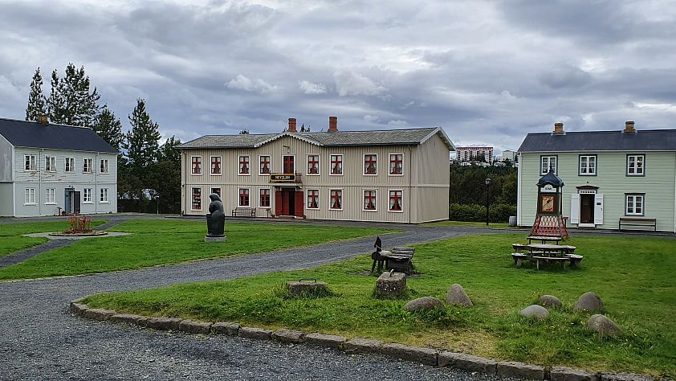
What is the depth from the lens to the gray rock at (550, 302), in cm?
982.8
